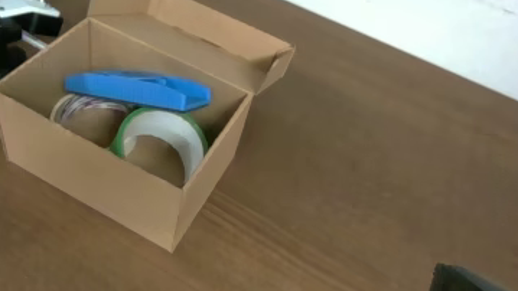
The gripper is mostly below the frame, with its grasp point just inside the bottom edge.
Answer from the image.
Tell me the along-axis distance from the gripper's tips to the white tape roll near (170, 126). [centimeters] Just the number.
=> 34.2
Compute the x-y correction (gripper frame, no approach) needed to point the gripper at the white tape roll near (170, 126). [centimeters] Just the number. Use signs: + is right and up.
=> [-4.0, -12.9]
